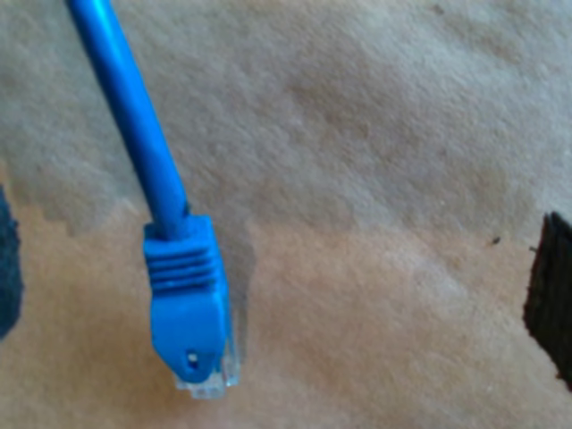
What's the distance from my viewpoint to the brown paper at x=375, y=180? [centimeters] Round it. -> 11
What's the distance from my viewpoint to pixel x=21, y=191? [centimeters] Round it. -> 11
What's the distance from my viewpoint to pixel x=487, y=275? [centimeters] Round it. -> 11
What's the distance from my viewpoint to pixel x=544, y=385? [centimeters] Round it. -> 12
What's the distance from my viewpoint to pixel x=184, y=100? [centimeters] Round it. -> 10
